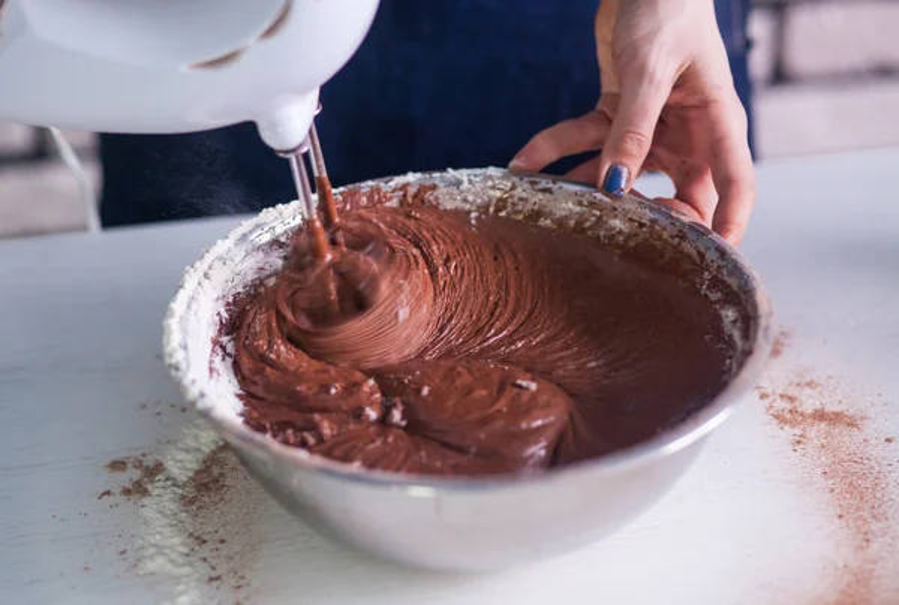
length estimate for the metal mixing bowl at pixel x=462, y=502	24 cm
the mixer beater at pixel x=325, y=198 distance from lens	65 cm
